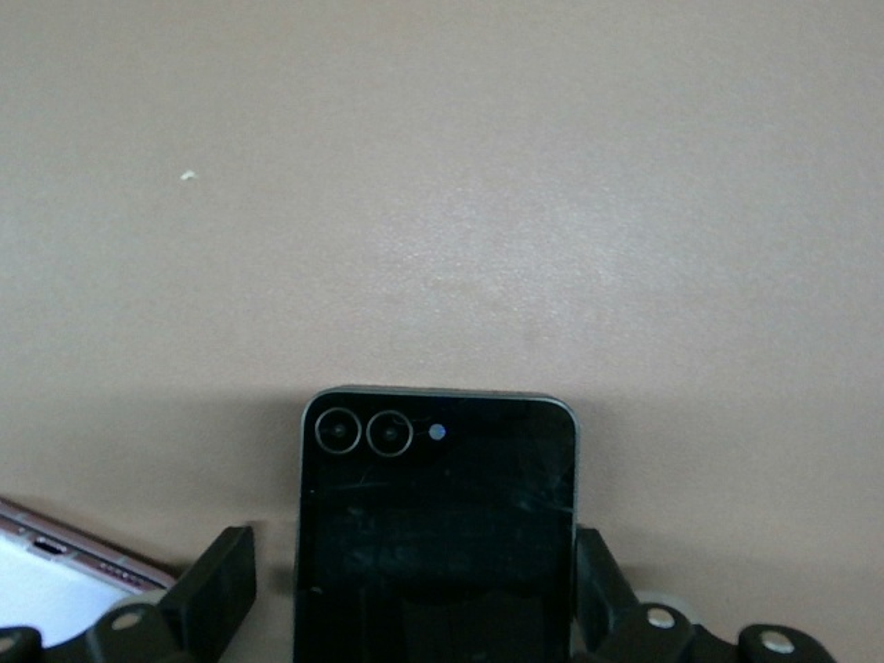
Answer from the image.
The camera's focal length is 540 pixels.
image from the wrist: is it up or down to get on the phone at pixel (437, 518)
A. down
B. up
B. up
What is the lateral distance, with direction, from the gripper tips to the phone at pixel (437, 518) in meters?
0.008 m right
